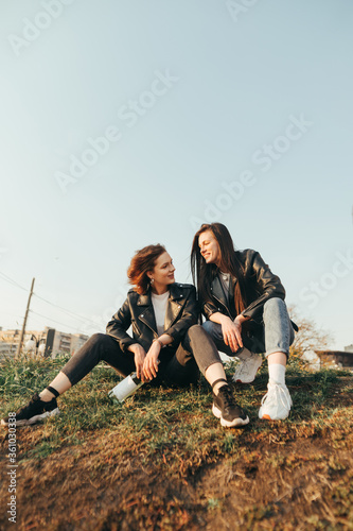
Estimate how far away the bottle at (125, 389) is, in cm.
302.0
